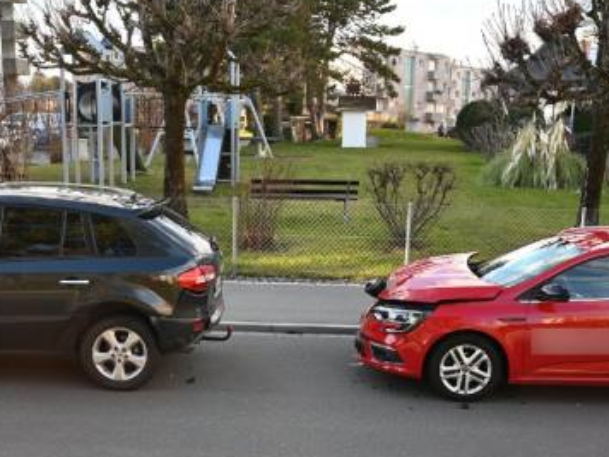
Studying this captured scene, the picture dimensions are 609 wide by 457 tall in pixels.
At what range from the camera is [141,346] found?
702 centimetres

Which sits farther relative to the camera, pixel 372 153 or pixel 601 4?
pixel 372 153

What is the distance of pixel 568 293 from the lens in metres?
6.89

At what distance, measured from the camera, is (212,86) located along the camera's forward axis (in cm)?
1458

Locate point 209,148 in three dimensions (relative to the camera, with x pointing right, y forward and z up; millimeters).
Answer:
(-2805, 25205, 2348)

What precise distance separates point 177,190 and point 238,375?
7650 millimetres

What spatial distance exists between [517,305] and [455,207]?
12.6 meters

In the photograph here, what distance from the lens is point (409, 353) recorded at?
701 centimetres

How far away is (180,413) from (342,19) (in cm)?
5167

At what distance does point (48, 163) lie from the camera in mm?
30486

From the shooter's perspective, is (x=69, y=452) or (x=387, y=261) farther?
(x=387, y=261)

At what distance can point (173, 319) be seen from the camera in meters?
6.99

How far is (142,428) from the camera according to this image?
611 centimetres

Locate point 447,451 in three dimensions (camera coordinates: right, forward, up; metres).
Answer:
(1.00, 5.83, -1.56)

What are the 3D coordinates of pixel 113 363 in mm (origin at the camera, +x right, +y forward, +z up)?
(-1599, 7001, -1134)

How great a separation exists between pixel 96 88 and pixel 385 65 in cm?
3832

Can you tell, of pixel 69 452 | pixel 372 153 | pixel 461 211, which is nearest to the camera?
pixel 69 452

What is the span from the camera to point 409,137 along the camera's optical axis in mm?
67619

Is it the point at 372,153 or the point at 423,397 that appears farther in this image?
the point at 372,153

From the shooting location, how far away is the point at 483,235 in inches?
595

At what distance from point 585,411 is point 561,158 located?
20.2 metres

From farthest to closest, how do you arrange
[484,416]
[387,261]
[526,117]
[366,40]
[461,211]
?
1. [366,40]
2. [526,117]
3. [461,211]
4. [387,261]
5. [484,416]

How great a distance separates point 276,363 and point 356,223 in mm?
8244
